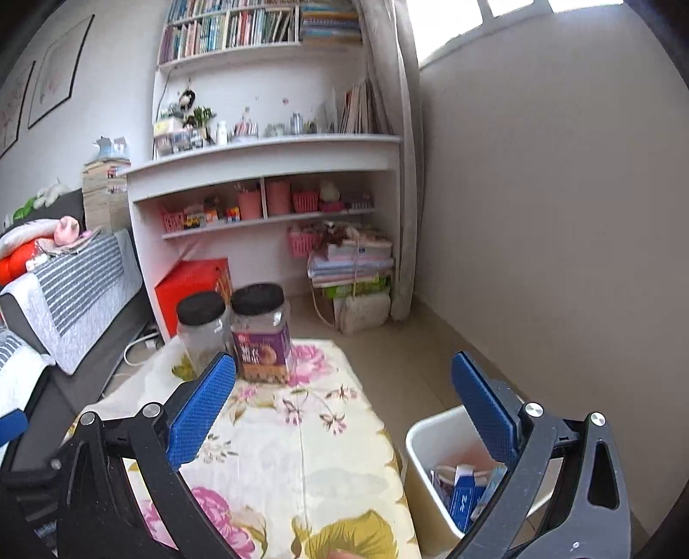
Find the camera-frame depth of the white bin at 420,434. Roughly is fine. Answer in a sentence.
In this image, the depth of the white bin at 420,434 is roughly 35 cm.
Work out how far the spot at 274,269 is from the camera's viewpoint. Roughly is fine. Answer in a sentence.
The depth of the spot at 274,269 is 135 cm.
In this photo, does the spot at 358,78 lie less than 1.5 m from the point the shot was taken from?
Yep.
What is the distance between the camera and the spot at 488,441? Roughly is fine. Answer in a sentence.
The depth of the spot at 488,441 is 7 cm.
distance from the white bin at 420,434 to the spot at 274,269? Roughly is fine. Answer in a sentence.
Between the white bin at 420,434 and the spot at 274,269, the distance is 114 cm.
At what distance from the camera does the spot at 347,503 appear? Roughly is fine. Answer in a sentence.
Relative to the camera, the spot at 347,503 sits at a depth of 24 cm.
